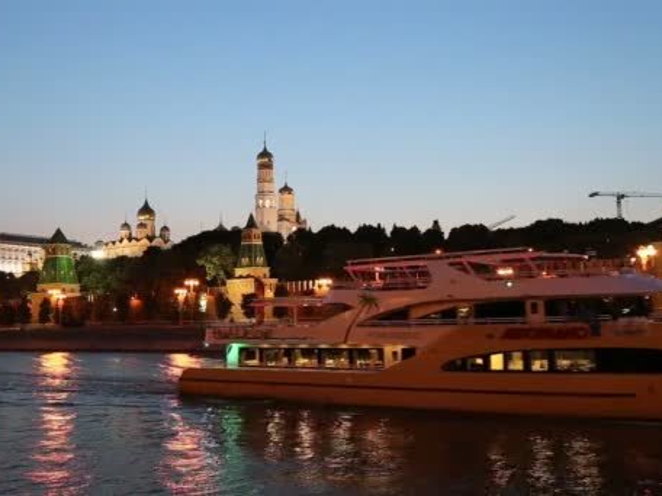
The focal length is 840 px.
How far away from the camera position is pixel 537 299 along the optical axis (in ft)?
86.1

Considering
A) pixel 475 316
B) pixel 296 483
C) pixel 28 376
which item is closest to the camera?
pixel 296 483

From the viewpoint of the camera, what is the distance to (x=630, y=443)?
863 inches

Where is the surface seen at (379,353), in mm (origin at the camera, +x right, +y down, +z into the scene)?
(1629, 3542, 28373)

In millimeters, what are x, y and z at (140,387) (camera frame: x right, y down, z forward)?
(-8433, 6195, 36736)

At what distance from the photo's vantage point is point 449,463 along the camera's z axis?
20315 mm

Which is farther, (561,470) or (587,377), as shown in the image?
(587,377)

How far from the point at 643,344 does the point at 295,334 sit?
11.7 meters

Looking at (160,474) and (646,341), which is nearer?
(160,474)

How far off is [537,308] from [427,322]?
3.50m

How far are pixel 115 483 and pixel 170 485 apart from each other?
130 cm

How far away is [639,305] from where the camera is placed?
85.8ft

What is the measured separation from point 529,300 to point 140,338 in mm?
57314

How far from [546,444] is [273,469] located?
7287 mm

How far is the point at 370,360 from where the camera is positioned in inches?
1121

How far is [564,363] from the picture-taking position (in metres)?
24.8

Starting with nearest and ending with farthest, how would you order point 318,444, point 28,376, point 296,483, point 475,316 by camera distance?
point 296,483
point 318,444
point 475,316
point 28,376

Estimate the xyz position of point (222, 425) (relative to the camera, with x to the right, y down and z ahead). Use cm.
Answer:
(-338, 555, 2608)

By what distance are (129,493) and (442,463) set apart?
744 cm

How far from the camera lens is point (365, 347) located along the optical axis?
93.7 ft

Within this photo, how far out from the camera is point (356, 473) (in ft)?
63.4

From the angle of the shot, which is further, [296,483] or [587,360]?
[587,360]

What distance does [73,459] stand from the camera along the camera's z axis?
2123cm
